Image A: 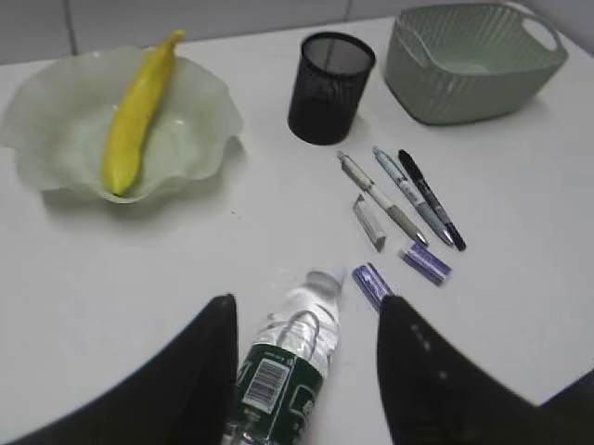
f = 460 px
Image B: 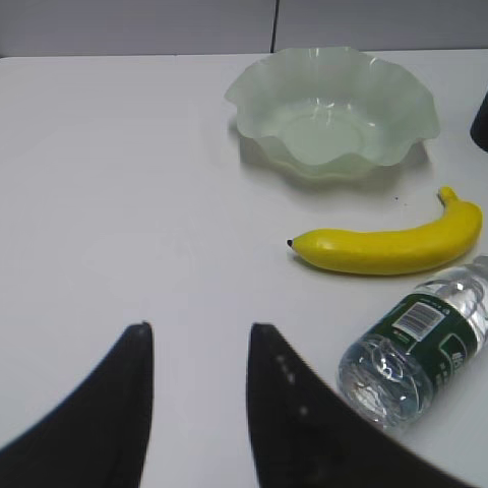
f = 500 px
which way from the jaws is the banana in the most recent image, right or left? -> right
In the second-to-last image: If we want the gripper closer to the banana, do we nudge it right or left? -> left
